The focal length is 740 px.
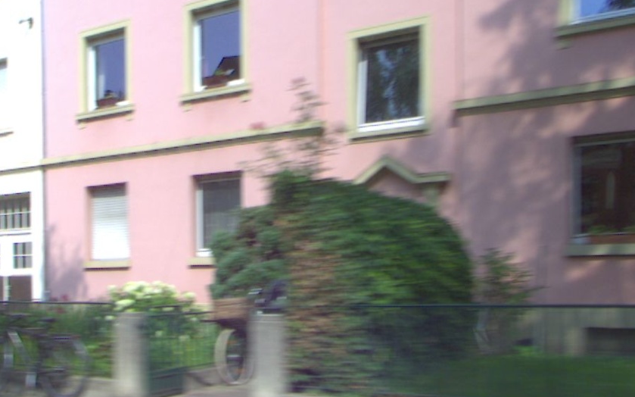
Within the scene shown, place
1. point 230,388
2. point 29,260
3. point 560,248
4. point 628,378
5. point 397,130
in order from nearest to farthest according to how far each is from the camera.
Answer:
point 628,378
point 230,388
point 560,248
point 397,130
point 29,260

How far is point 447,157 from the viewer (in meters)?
13.0

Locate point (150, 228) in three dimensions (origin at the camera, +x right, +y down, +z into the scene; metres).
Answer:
(-3.52, 0.58, 15.37)

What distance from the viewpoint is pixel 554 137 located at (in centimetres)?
1231

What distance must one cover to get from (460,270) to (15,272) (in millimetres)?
11814

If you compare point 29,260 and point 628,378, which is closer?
point 628,378

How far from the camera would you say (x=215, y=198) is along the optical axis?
15481mm

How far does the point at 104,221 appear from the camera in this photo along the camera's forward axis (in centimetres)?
1615

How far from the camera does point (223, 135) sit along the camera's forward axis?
14816 millimetres

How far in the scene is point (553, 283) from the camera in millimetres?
12096

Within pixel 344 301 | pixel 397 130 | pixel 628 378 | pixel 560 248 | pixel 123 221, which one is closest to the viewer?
pixel 344 301

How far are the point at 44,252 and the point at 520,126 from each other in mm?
10520

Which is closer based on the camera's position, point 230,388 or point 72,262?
point 230,388

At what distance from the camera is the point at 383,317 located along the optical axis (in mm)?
7190

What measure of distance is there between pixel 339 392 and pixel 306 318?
75 centimetres

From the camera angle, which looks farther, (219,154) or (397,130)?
(219,154)

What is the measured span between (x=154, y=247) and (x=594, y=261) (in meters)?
8.18

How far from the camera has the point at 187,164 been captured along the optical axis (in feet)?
49.4

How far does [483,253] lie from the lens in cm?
1256

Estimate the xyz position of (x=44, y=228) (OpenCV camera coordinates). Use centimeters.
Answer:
(-637, 62, 1665)

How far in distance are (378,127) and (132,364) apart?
7.20 meters

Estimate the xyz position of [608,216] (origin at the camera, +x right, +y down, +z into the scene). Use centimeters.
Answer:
(581, 41, 1643)

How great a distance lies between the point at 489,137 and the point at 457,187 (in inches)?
35.3
